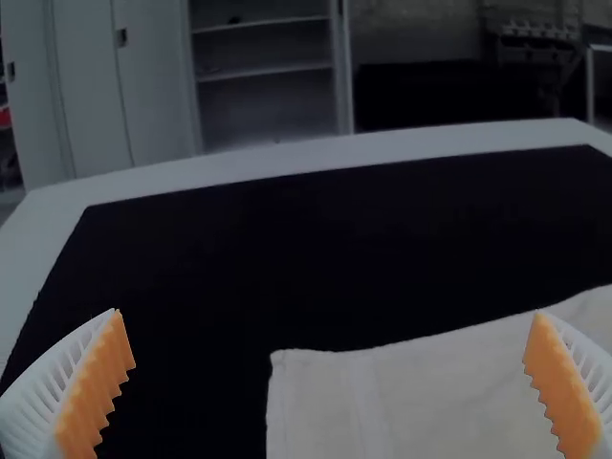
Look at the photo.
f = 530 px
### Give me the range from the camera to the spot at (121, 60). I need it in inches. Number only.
121.7

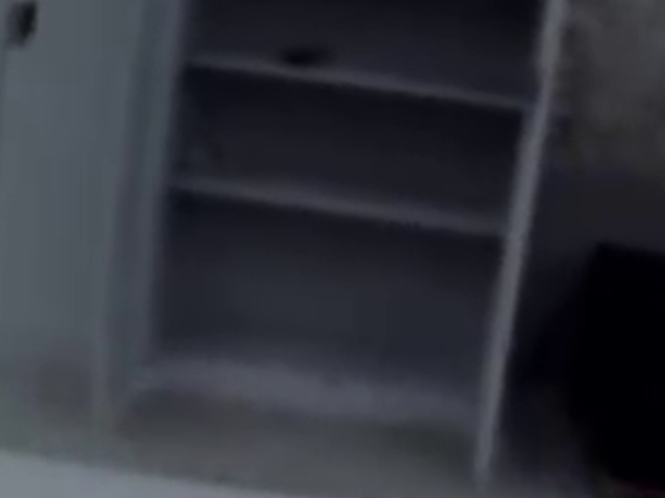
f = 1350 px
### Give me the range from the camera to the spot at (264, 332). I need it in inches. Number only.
157.0

